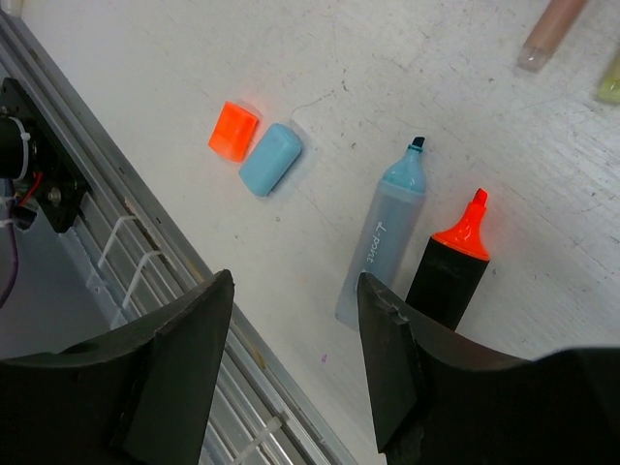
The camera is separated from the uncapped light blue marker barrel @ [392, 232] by 184 millimeters.
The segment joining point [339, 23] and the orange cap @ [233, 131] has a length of 88 millimeters.
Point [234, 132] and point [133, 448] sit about 198 millimeters from each other.
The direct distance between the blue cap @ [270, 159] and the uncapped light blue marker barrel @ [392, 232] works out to 82 millimeters.
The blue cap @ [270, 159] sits 216 millimeters from the camera.
